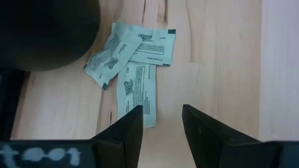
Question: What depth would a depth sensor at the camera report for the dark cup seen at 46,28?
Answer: Approx. 3.5 inches.

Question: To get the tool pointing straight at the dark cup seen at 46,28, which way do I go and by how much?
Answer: Left by 2.8 inches; up by 2.2 inches.

